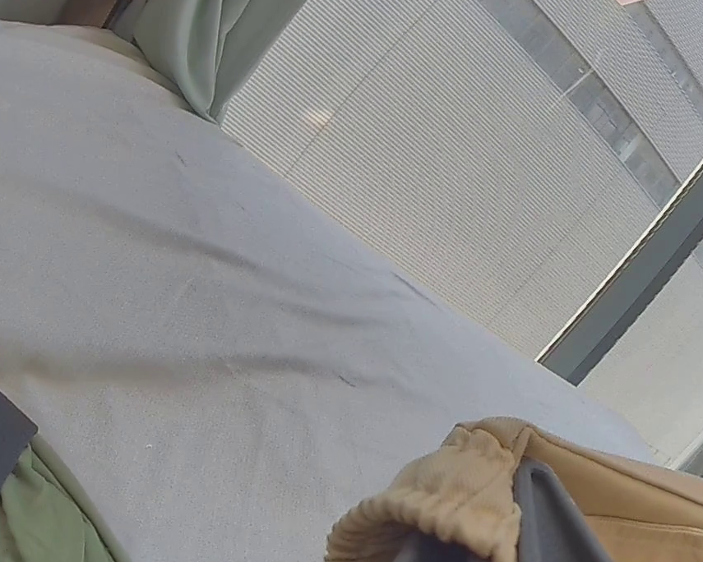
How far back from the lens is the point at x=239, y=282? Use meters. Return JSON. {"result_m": 0.481}
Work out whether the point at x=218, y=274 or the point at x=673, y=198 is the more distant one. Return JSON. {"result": "point at x=673, y=198"}
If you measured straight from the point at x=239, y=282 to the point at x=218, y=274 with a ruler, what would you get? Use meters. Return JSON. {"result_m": 0.027}
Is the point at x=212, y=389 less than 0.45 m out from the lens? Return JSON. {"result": true}
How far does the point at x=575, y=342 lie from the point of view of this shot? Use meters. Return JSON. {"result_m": 1.300}
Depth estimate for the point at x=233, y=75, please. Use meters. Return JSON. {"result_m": 0.897}
